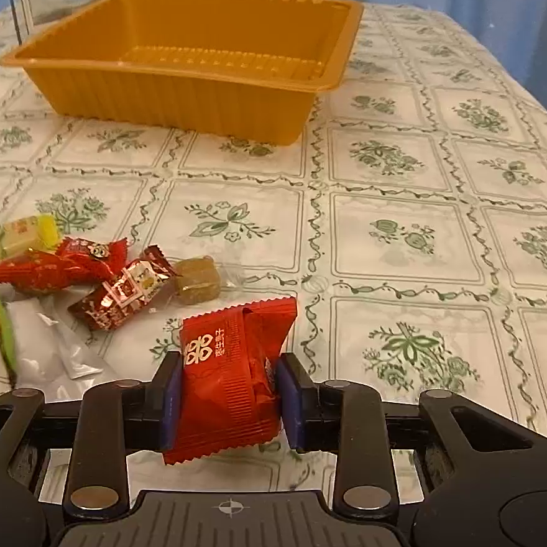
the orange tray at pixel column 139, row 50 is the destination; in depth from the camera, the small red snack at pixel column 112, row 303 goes farther
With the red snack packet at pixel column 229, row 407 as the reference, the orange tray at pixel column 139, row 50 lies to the left in the picture.
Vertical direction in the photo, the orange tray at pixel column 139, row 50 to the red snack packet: down.
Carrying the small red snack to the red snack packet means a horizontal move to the right in the frame.
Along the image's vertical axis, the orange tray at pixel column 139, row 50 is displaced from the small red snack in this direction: up.
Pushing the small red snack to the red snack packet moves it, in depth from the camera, closer
